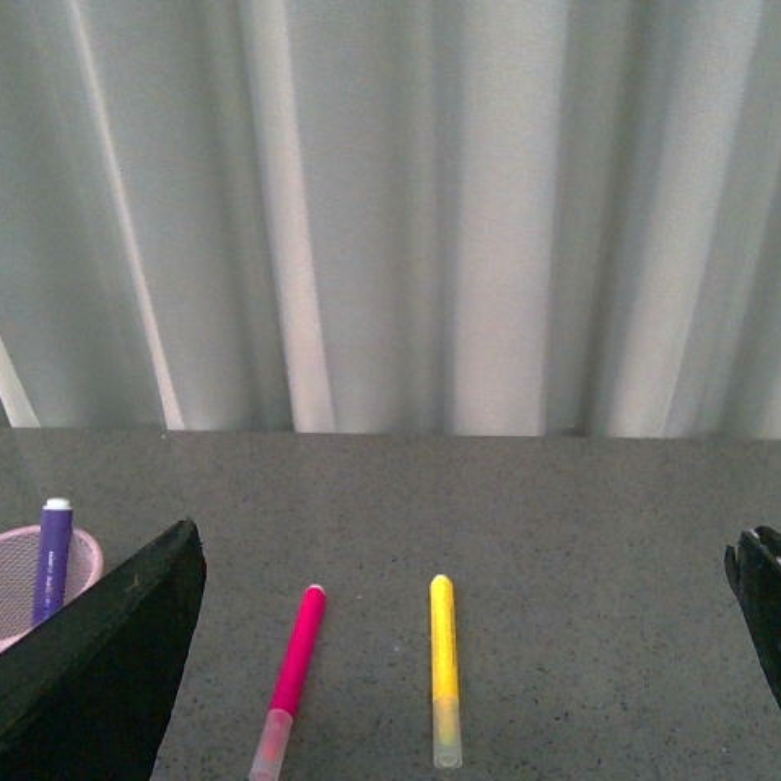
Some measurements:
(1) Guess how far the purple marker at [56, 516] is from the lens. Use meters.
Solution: 0.357
